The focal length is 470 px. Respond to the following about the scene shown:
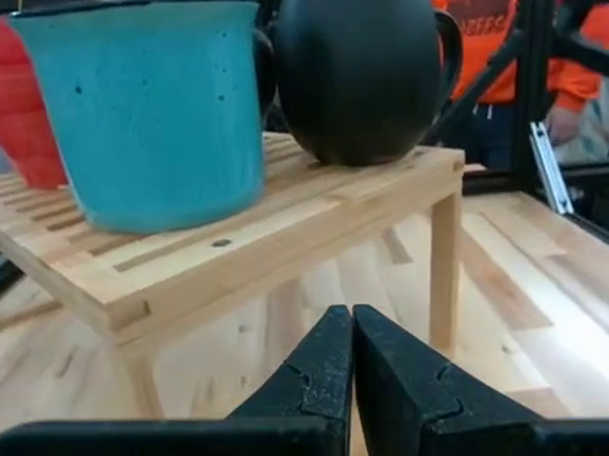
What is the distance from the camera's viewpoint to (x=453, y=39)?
12.39 inches

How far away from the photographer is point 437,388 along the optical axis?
6.5cm

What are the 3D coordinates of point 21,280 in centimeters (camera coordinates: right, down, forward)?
(-35.9, 6.6, 58.8)

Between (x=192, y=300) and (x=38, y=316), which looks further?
(x=38, y=316)

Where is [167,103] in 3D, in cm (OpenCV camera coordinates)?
(-5.6, -5.1, 19.3)

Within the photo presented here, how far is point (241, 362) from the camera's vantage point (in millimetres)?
383

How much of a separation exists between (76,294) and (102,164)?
5.8cm

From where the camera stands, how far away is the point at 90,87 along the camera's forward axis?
18.7 cm

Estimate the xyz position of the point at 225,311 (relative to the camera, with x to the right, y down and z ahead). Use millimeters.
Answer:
(-33, 35, 196)

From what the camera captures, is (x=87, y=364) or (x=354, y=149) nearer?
(x=354, y=149)

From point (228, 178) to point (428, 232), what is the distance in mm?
439

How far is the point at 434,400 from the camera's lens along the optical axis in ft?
0.20

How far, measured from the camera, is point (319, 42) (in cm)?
26.2

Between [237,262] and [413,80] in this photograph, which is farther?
[413,80]

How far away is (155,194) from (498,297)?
0.35 meters

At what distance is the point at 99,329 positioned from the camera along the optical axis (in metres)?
0.17

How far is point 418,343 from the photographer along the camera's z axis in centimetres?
8.3

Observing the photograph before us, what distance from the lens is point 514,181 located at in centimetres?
74.2

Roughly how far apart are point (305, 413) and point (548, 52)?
0.77 metres

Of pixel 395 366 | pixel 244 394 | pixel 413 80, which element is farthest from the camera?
pixel 244 394

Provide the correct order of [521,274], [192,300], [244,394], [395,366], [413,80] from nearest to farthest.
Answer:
[395,366]
[192,300]
[413,80]
[244,394]
[521,274]

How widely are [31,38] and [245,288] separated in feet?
0.43
